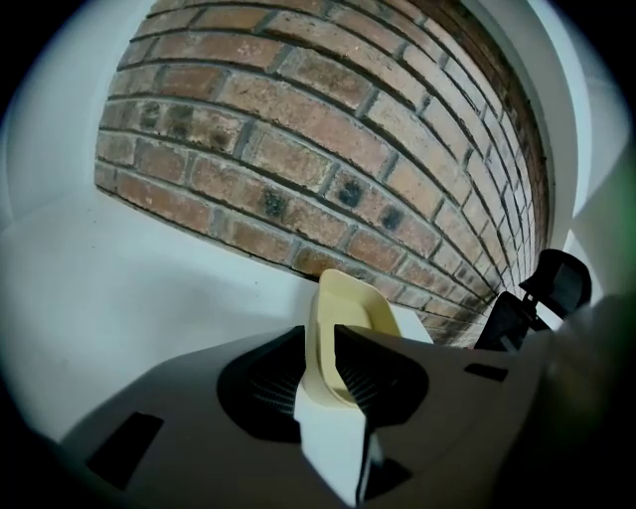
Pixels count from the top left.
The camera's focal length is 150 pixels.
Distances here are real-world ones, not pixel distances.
<question>What's the straight distance from point (377, 145) over to point (232, 304)? Answer in a sentence.</question>
<answer>In the real scene, point (377, 145) and point (232, 304) are separated by 25.7 centimetres, point to point.</answer>
<question>does point (386, 255) exceed 30 centimetres in distance from the camera
Answer yes or no.</question>
<answer>No</answer>
<question>Point (403, 231) vs point (377, 145): is the first one nearer the camera? Answer yes or no.</question>
<answer>No</answer>
<question>Which is at less depth: point (232, 304) or point (233, 264)? Answer in a sentence.</question>
<answer>Looking at point (232, 304) and point (233, 264), the camera sits closer to point (232, 304).</answer>
<question>What is the depth value of point (347, 133)? Answer in a sentence.</question>
<answer>The distance between the camera and point (347, 133) comes out to 15.2 centimetres.</answer>
<question>Looking at this photo, what's the depth of point (262, 151)? Answer in a sentence.</question>
<answer>Seen from the camera, point (262, 151) lies at a depth of 15.3 centimetres.</answer>
